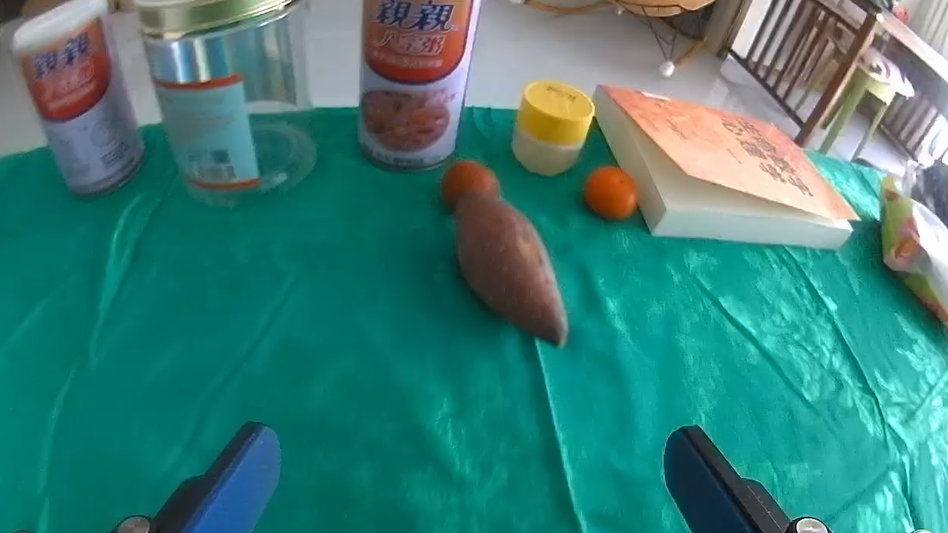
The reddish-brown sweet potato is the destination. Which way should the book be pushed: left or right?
left
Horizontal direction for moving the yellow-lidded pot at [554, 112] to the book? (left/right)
right
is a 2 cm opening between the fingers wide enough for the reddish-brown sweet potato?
no
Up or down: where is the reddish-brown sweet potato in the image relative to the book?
down
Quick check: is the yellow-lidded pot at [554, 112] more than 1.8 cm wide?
yes
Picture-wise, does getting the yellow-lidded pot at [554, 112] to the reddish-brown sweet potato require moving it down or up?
down
